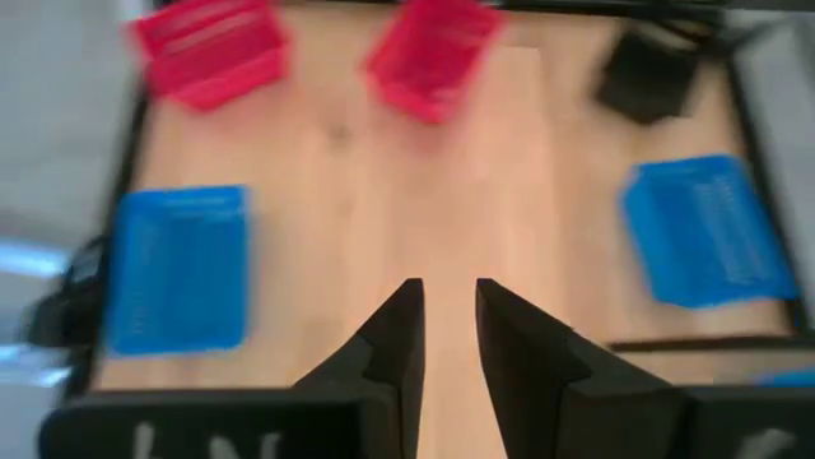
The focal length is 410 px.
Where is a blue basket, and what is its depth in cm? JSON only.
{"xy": [180, 287], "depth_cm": 42.2}
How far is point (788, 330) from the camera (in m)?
0.454
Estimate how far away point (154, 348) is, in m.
0.359
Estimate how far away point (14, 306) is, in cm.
41.9
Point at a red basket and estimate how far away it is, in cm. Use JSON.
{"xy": [423, 61], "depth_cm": 52.6}
